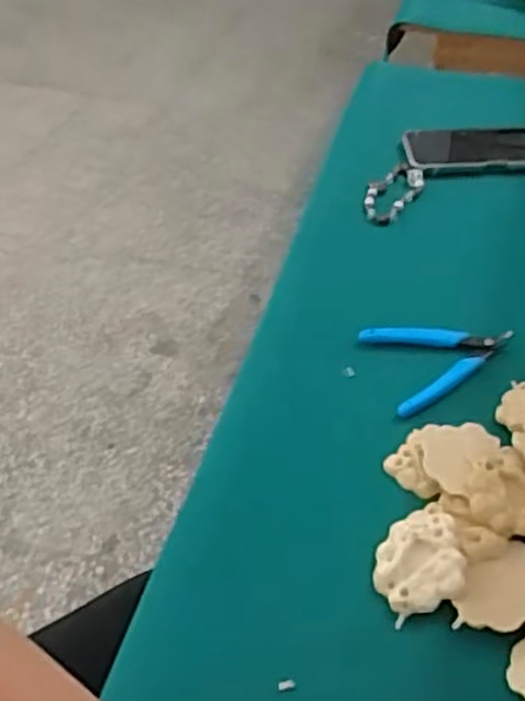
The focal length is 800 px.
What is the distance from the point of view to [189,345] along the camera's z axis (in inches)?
67.43

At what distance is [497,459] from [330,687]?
18.3 centimetres

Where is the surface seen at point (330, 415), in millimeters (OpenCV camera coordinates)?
(52, 49, 604)

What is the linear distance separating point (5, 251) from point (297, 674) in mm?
1734

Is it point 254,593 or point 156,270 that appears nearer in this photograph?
point 254,593

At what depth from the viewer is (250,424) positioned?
600mm

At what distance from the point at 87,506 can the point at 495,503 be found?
3.301 feet

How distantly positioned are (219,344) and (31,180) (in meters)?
0.84

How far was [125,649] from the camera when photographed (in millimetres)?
476

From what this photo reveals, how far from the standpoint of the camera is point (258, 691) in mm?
464

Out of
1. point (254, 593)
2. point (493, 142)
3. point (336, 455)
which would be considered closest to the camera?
point (254, 593)

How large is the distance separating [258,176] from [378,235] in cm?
146.6

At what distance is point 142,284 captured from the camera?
6.115 ft

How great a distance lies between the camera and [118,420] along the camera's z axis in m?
1.56

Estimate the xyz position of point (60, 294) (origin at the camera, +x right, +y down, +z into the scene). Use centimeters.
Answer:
(-46.4, -13.2, 188.3)

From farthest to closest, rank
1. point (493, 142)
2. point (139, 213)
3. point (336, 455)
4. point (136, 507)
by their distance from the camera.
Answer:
point (139, 213)
point (136, 507)
point (493, 142)
point (336, 455)

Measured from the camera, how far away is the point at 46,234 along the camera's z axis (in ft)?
6.71

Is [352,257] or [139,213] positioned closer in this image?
[352,257]

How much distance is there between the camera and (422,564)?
19.53 inches

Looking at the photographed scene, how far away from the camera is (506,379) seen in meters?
0.62

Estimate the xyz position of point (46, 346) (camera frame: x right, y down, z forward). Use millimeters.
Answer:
(-456, -10, 1740)

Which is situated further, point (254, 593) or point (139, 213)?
point (139, 213)

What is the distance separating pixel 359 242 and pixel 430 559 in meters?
0.34
